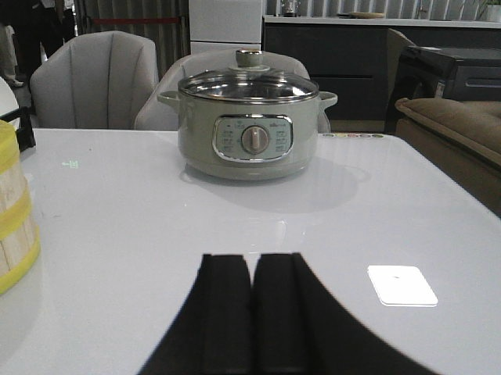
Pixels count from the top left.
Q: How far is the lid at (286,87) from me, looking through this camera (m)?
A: Relative to the camera, the lid at (286,87) sits at a depth of 0.619 metres.
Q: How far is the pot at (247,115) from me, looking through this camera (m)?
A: Relative to the camera, the pot at (247,115) sits at a depth of 0.559 metres.
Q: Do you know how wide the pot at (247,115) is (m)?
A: For the pot at (247,115), the width is 0.253 metres.
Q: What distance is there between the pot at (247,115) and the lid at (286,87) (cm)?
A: The 3D distance between the pot at (247,115) and the lid at (286,87) comes to 10.1 centimetres.
